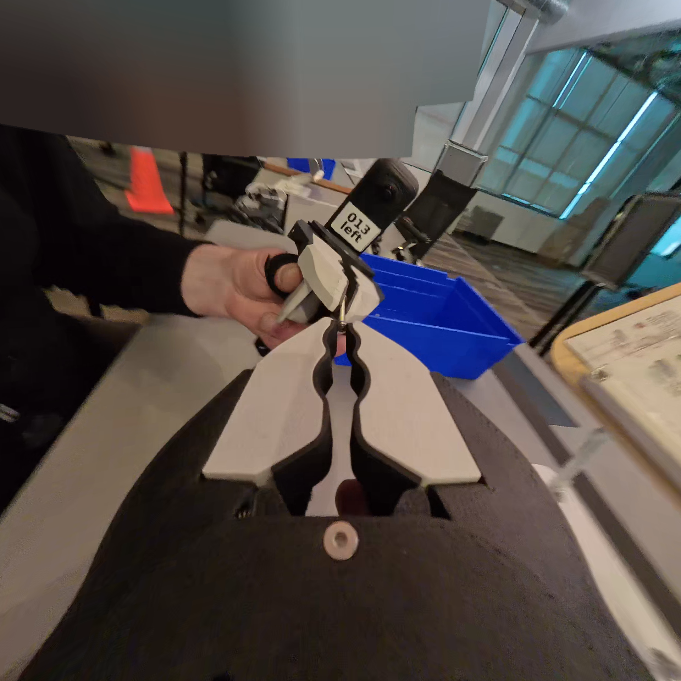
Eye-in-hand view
Prompt: What's the depth of point 222,348 in this frame? Tell me briefly.
Response: The camera's distance to point 222,348 comes out to 0.378 m.

Prompt: What is the distance between the camera and point 637,630? Tell me briefly.
Response: Point 637,630 sits 0.262 m from the camera.

Prompt: What's the camera's distance to point 371,228? Tell me briefly.
Response: The distance between the lens and point 371,228 is 0.265 m.

Prompt: Tell me how far into the scene point 27,306 sits, measured from the camera. Tell me briefly.
Response: The z-distance from the camera to point 27,306 is 0.229 m.

Prompt: Given point 553,94 and point 368,293, return the one farther from the camera. Use a full sentence.
Response: Of point 553,94 and point 368,293, the one with the larger depth is point 553,94.

Prompt: Estimate the distance from the camera to point 38,671. Tell me briefly.
Response: Looking through the camera, point 38,671 is about 0.040 m away.

